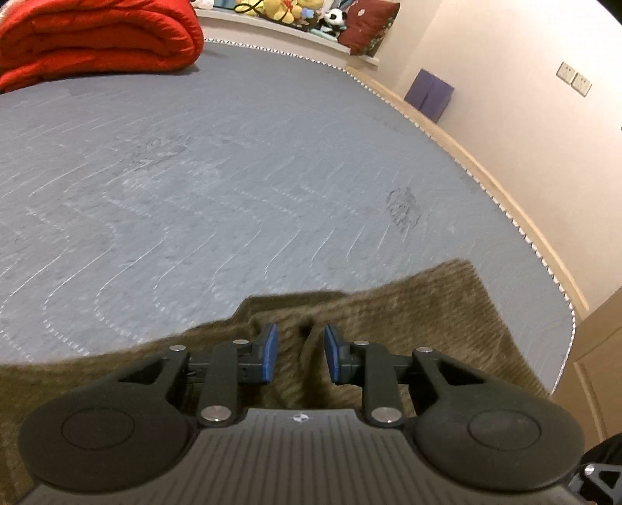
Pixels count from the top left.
The camera sees the spot at pixel [153, 215] at a depth of 28.2 cm.
Looking through the camera, the spot at pixel [446, 114] is about 124.8 cm away.
The distance from the camera to the spot at pixel [373, 154] is 61.0 cm.
Measured from the camera, the spot at pixel [437, 148] sits behind the spot at pixel [67, 330] by 73.3 cm.
Seen from the camera, of the spot at pixel [136, 114] and the spot at pixel [114, 291] the further one is the spot at pixel [136, 114].
The distance from the spot at pixel [153, 215] to the spot at pixel [437, 148] is 95.0 cm.
